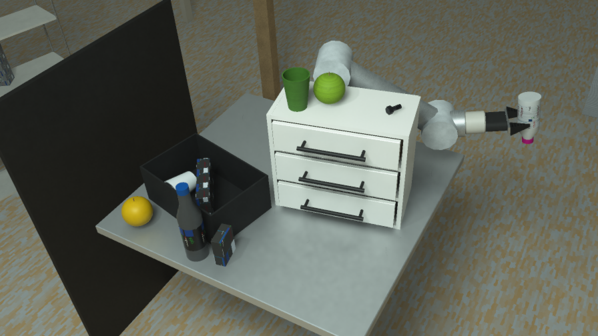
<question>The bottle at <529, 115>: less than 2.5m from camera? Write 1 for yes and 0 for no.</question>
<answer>1</answer>
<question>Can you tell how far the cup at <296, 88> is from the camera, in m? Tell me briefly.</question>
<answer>Estimated at 1.35m.</answer>
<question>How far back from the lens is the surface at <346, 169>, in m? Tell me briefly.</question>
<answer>Around 1.42m.</answer>
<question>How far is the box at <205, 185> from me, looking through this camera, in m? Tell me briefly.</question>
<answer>Around 1.53m.</answer>
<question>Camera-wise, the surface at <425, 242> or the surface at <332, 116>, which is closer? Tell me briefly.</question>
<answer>the surface at <332, 116></answer>
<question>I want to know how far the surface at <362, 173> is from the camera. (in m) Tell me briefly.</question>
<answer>Around 1.41m.</answer>
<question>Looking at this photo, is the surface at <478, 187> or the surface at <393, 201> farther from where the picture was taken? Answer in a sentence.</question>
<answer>The surface at <478, 187> is further away.</answer>
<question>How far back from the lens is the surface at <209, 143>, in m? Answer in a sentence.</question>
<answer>It's about 1.64m away.</answer>
